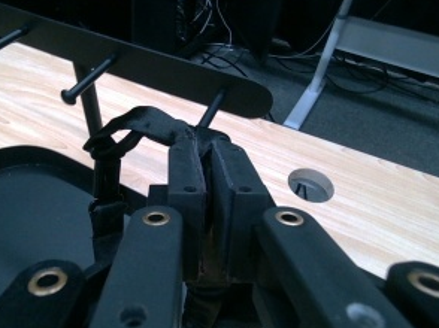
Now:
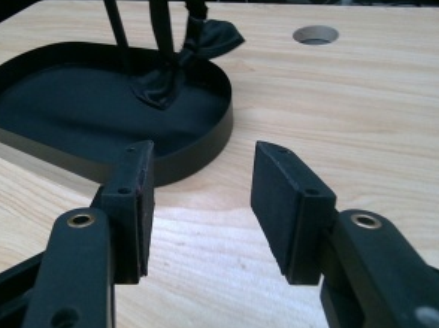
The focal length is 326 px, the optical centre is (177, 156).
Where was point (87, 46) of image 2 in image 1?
[64, 158]
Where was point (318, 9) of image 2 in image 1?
[314, 144]
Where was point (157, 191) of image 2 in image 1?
out of view
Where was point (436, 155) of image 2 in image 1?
out of view
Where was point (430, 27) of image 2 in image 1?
[420, 202]
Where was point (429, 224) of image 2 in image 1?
out of view
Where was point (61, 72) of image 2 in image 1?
[30, 177]
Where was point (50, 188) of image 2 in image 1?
out of view
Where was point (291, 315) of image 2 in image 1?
out of view
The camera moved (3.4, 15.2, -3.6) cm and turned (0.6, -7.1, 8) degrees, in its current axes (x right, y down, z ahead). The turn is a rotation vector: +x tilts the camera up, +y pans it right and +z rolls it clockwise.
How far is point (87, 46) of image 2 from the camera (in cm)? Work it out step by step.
Same point in image 1: (64, 158)
Lens distortion: small
With the camera's turn undone = (64, 158) rotated by (-0.6, 7.1, -8) degrees = (109, 174)
Disparity in y = 174 - 46 = 128 px
Pixels from centre = 174 - 156 = 18 px
Depth = (focal length · move down - pixels from centre · move ahead) / disparity = (326 · 15.2 - 18 · (-3.6)) / 128 = (4955.2 - (-64.8)) / 128 = 5020 / 128 = 39.2 cm
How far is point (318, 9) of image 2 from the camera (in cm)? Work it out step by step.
Same point in image 1: (314, 144)
Lens distortion: small
With the camera's turn undone = (314, 144) rotated by (-0.6, 7.1, -8) degrees = (361, 124)
Disparity in y = 124 - 9 = 115 px
Pixels from centre = 124 - 156 = -32 px
Depth = (focal length · move down - pixels from centre · move ahead) / disparity = (326 · 15.2 - (-32) · (-3.6)) / 115 = (4955.2 - 115.2) / 115 = 4840 / 115 = 42.1 cm
